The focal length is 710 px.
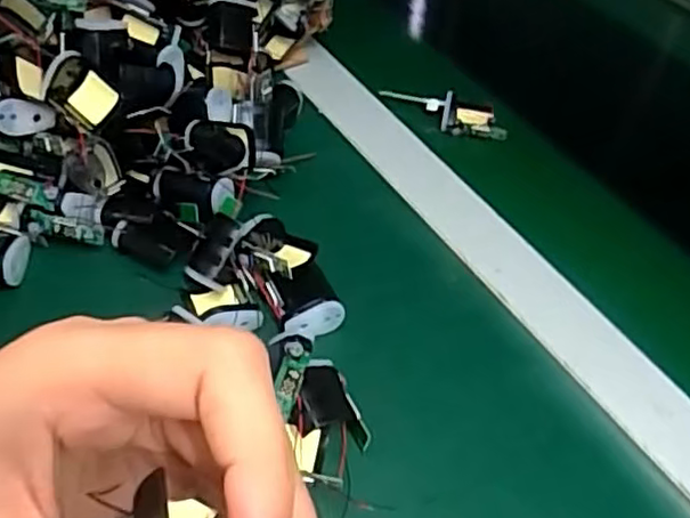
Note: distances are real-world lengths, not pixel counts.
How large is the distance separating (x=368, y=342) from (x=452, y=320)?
0.174 feet

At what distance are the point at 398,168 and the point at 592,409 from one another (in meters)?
0.224

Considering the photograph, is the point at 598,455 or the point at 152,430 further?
the point at 598,455

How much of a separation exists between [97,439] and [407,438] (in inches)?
9.59

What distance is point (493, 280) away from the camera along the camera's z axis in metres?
0.444

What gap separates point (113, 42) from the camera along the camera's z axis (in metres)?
0.477

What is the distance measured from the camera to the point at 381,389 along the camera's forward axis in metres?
0.380

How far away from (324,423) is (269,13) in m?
0.317

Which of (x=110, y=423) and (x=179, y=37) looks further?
(x=179, y=37)

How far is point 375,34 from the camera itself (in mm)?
859

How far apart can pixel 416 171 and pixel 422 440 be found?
220 mm

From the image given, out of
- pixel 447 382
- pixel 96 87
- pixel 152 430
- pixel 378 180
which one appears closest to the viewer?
pixel 152 430

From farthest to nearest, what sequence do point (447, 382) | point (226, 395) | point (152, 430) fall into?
1. point (447, 382)
2. point (152, 430)
3. point (226, 395)

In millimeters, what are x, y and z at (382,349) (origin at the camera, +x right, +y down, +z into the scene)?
(21, 51, 398)

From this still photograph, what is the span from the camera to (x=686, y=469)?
0.360 metres

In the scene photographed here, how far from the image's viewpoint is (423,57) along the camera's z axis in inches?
35.15

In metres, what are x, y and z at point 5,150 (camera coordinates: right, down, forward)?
(-0.214, -0.069, 0.453)

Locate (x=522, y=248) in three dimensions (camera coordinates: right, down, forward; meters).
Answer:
(0.118, -0.007, 0.462)

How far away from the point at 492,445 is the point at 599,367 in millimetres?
84

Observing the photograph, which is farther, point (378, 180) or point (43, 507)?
point (378, 180)

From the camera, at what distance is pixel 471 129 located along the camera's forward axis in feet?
1.815

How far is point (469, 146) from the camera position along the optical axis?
1.825 ft

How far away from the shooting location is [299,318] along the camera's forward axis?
390 mm
